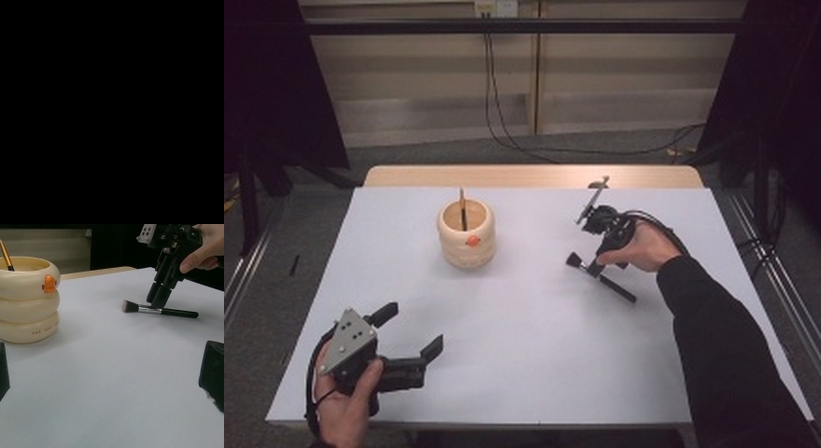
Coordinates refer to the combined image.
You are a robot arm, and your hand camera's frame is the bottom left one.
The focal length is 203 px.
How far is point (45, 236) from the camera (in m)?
1.591
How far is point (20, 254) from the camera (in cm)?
152.5
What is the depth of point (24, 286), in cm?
23.5
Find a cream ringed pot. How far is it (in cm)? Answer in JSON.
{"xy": [20, 299], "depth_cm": 24.4}
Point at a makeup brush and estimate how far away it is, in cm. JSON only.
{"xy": [160, 310], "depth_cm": 39.3}
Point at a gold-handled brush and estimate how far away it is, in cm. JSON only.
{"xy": [6, 255], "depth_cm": 28.2}
